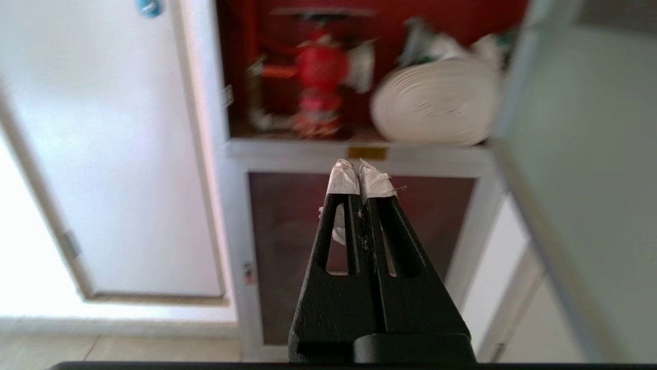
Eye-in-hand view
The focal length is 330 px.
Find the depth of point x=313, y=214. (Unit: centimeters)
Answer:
84.2 cm
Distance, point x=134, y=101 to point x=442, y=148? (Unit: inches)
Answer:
32.5 in
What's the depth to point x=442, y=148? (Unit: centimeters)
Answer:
74.1 cm
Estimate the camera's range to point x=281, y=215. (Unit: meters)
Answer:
0.841 m
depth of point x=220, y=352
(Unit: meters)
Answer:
1.354 m
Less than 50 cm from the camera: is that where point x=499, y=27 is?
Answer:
no
